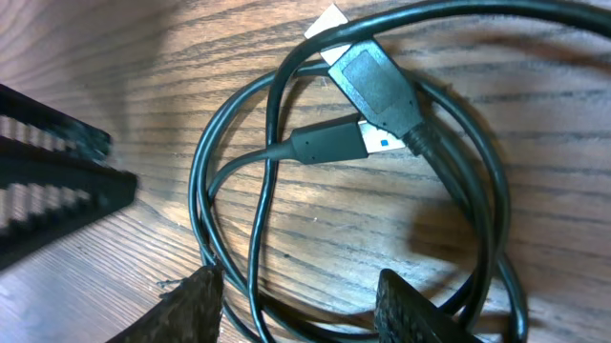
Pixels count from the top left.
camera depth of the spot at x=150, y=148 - 0.167 m
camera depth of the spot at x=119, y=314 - 0.218 m
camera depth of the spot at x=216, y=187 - 0.145 m
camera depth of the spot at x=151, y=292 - 0.193 m
